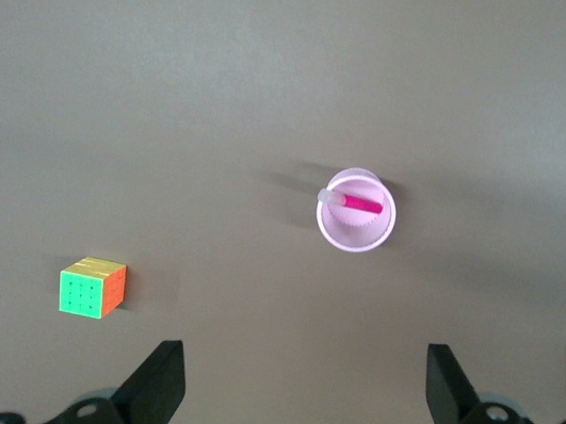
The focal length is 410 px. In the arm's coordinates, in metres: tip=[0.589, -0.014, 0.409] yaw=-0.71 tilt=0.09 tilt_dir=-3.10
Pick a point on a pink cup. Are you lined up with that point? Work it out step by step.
Pink cup: at (353, 229)
Going straight down, the gripper lands at: (343, 213)
Gap right in the picture ~ 0.014 m
Gap up in the picture ~ -0.021 m
Picture right, in the arm's axes = (cos(yaw), sin(yaw)) = (cos(-0.71), sin(-0.71)) = (0.758, -0.652)
Picture up, in the arm's axes = (-sin(yaw), cos(yaw)) = (0.652, 0.758)
Move = gap right * picture right + gap up * picture up = 0.014 * (0.758, -0.652) + (-0.021) * (0.652, 0.758) = (-0.003, -0.025) m
Target = tip + move = (0.589, -0.014) + (-0.003, -0.025) = (0.586, -0.039) m
Distance to move = sqrt((-0.003)**2 + (-0.025)**2) = 0.025 m
Lined up (within 0.02 m)? 0.025 >= 0.02, so no
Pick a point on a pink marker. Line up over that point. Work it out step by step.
Pink marker: at (326, 196)
Going straight down, the gripper lands at: (343, 213)
Gap right in the picture ~ -0.013 m
Gap up in the picture ~ 0.035 m
Picture right, in the arm's axes = (cos(yaw), sin(yaw)) = (cos(-0.71), sin(-0.71)) = (0.758, -0.652)
Picture up, in the arm's axes = (-sin(yaw), cos(yaw)) = (0.652, 0.758)
Move = gap right * picture right + gap up * picture up = -0.013 * (0.758, -0.652) + 0.035 * (0.652, 0.758) = (0.013, 0.035) m
Target = tip + move = (0.589, -0.014) + (0.013, 0.035) = (0.602, 0.021) m
Distance to move = sqrt(0.013**2 + 0.035**2) = 0.037 m
Already lined up (within 0.02 m)? 0.037 >= 0.02, so no
